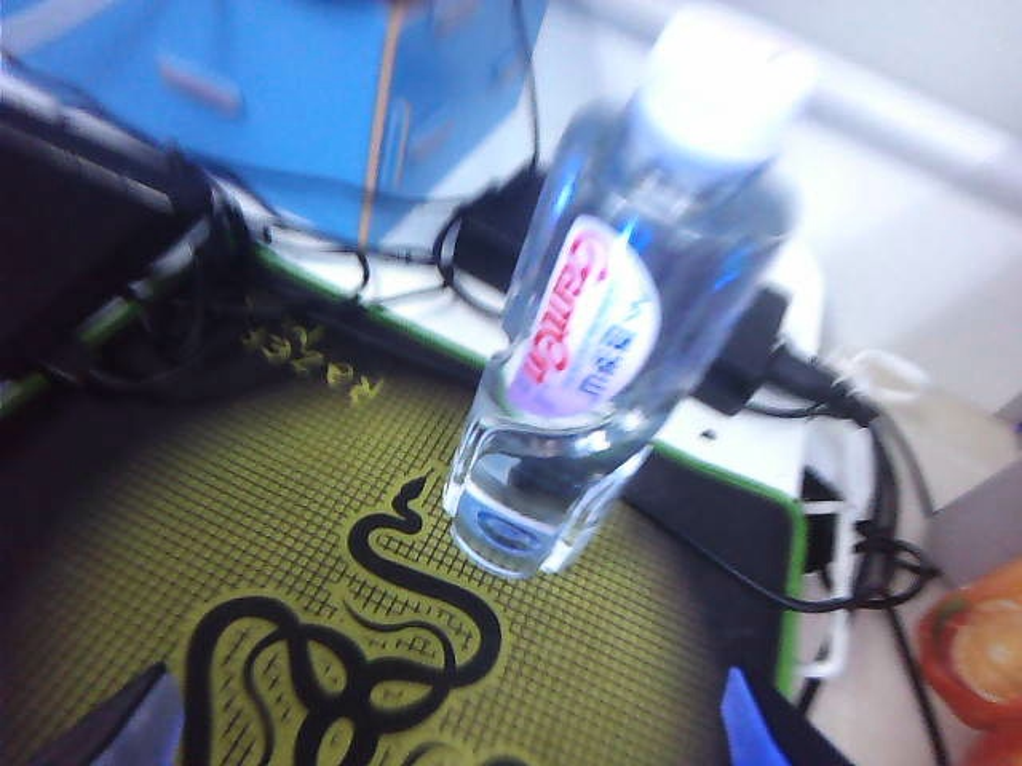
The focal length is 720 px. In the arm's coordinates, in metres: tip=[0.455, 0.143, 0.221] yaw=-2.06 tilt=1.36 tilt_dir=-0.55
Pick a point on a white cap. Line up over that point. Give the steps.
White cap: pixel (725, 83)
Where the gripper would land: below the image
Offset right in the image ≈ 0.035 m
Offset up in the image ≈ 0.102 m
Image right, in the arm's axes = (cos(yaw), sin(yaw)) = (cos(-2.06), sin(-2.06)) = (-0.470, -0.883)
Image up, in the arm's axes = (-sin(yaw), cos(yaw)) = (0.883, -0.470)
Move = offset right * image right + offset up * image up = 0.035 * (-0.470, -0.883) + 0.102 * (0.883, -0.470) = (0.074, -0.079) m
Goal = tip + move = (0.455, 0.143) + (0.074, -0.079) = (0.529, 0.064) m
Distance to move = sqrt(0.074^2 + (-0.079)^2) = 0.108 m
Lined up before moving (within 0.02 m)? 0.108 >= 0.02, so no
